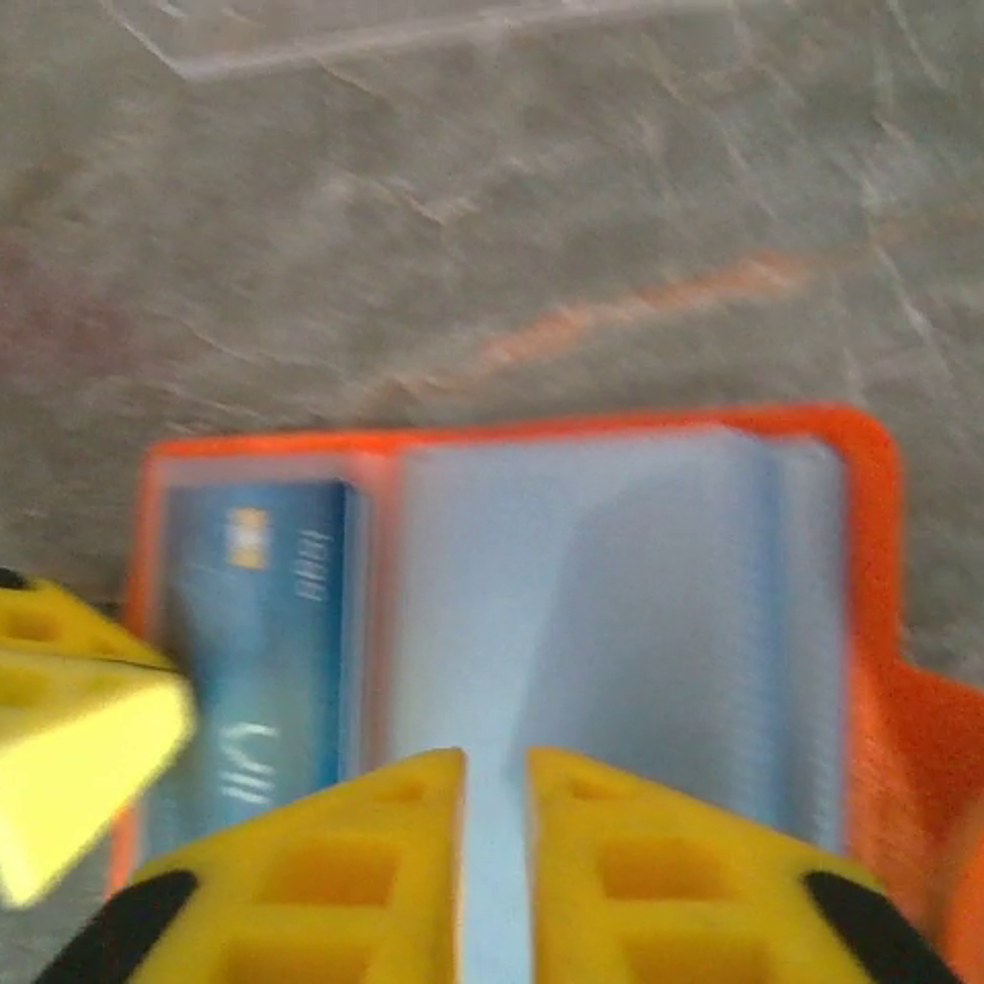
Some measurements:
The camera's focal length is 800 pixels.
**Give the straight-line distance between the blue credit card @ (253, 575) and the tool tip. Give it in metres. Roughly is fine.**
0.07 metres

